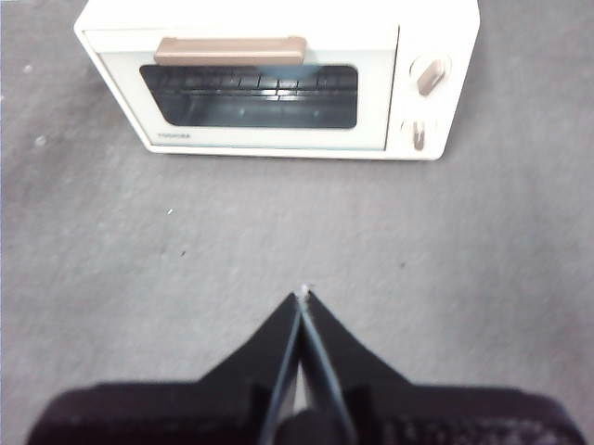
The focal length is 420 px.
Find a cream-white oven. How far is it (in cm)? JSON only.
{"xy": [263, 78], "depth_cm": 41.7}
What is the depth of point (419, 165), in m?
0.518
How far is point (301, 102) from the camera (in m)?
0.440
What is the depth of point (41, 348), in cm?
43.3
